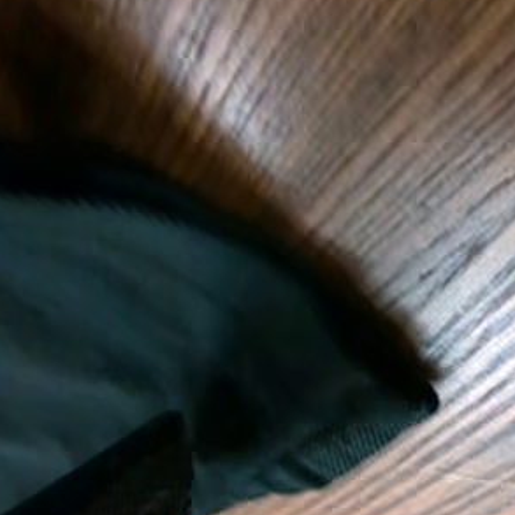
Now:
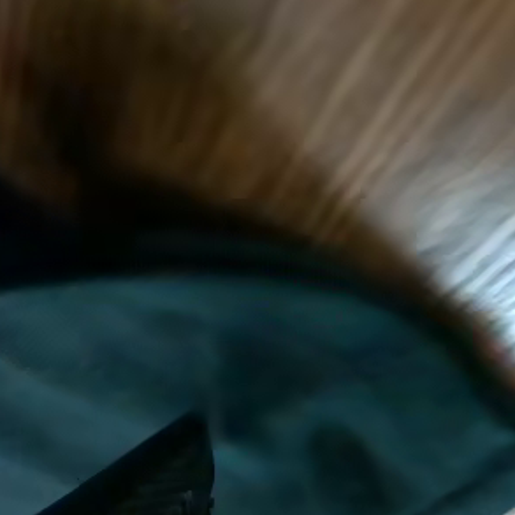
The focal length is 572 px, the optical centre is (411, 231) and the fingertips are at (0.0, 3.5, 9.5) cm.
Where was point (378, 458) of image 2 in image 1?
[247, 397]
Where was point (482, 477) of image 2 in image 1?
[345, 415]
